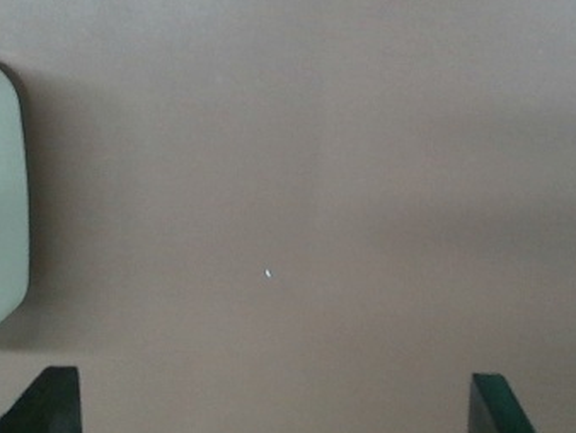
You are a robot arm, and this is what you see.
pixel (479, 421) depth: 14 cm
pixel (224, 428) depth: 69 cm
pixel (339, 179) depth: 62 cm
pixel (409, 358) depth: 66 cm
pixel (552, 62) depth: 58 cm
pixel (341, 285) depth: 65 cm
